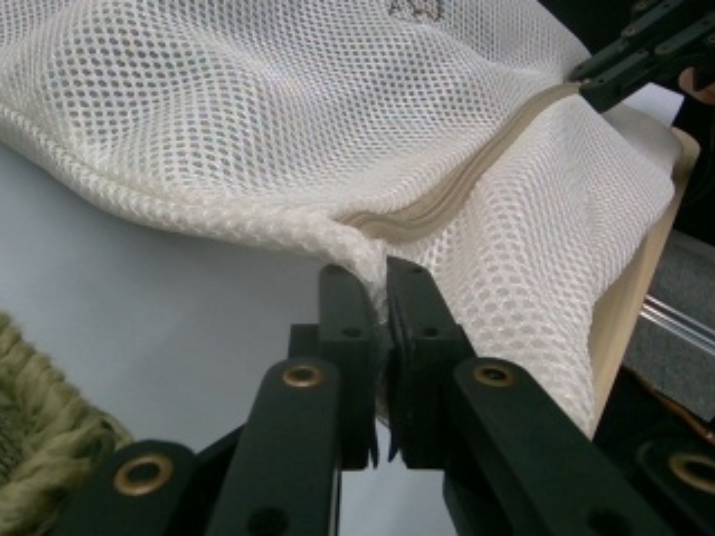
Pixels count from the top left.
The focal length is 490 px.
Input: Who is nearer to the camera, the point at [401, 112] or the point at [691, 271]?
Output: the point at [401, 112]
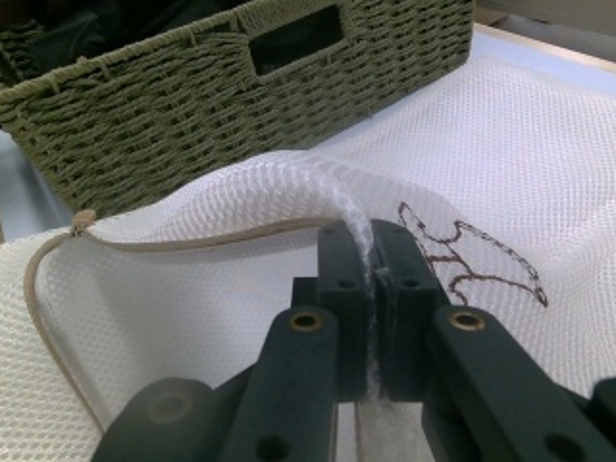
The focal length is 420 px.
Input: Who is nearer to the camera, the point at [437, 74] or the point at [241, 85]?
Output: the point at [241, 85]
